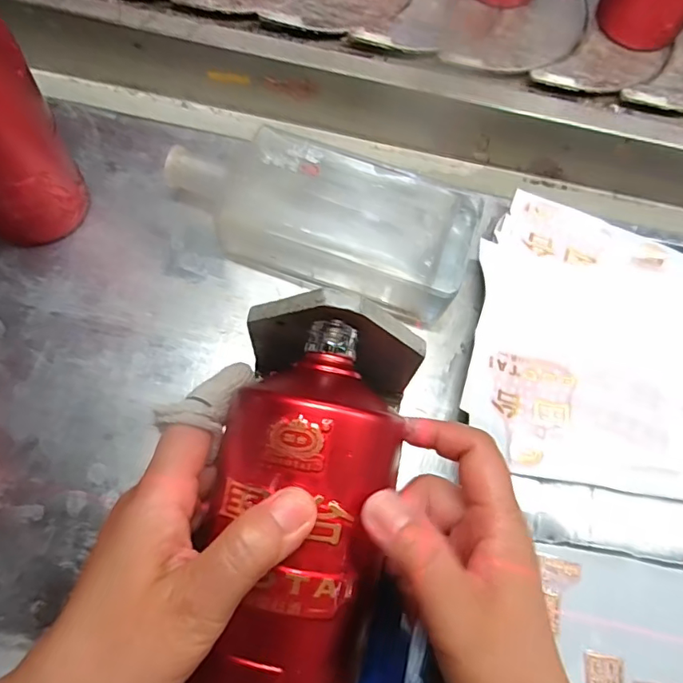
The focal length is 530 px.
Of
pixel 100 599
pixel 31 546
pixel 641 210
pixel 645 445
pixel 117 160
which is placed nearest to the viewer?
pixel 100 599

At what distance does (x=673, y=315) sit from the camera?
399 millimetres

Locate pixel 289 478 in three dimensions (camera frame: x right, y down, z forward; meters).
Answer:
(-0.021, 0.055, 0.210)

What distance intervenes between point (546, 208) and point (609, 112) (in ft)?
0.354

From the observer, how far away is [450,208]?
369 millimetres

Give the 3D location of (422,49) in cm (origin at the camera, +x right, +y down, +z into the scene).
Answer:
(6.8, -24.6, 44.6)

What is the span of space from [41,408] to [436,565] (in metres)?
0.280

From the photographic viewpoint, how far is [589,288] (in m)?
0.400

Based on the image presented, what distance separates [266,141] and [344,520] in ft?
0.897

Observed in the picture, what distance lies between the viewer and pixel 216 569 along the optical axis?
186 millimetres

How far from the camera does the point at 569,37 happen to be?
46.3 cm

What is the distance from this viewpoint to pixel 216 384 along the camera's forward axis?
0.249 meters

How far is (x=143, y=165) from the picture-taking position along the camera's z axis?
0.414 m

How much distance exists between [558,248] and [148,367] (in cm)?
31.3

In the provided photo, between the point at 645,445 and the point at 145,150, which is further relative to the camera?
the point at 145,150

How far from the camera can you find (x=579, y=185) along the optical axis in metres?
0.477

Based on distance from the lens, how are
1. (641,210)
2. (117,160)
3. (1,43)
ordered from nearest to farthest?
1. (1,43)
2. (117,160)
3. (641,210)

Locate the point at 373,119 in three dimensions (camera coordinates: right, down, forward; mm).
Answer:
(28, -196, 467)

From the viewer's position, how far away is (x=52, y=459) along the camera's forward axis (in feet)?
1.092

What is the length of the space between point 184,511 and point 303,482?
0.049 m

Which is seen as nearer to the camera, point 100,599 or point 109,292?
point 100,599

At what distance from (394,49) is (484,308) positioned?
9.61 inches

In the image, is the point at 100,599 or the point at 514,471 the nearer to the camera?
the point at 100,599
